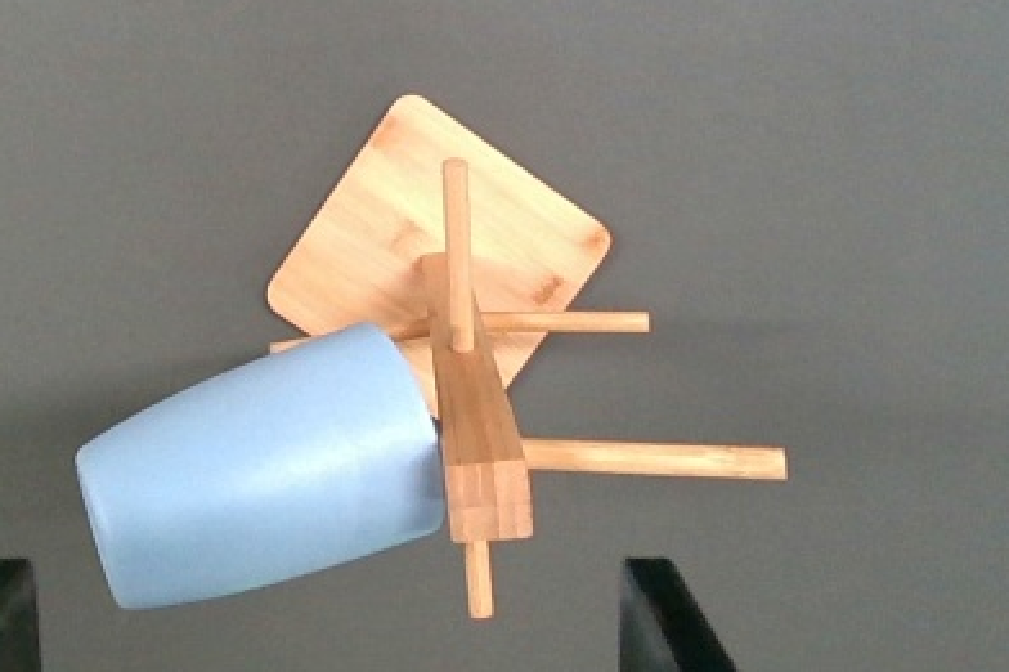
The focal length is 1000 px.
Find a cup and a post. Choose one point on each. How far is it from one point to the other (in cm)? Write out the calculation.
Cup: pixel (268, 498), depth ≈ 30.7 cm
Post: pixel (477, 441), depth ≈ 31.8 cm
Offset in the image plane ≈ 6.7 cm
Depth offset = 31.8 − 30.7 = 1.1 cm
Total distance = √(offset in the image plane² + depth offset²) = √(6.7² + 1.1²) = 6.8 cm
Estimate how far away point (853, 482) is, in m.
0.650
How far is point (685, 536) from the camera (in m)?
0.657
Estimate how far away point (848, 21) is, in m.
0.605
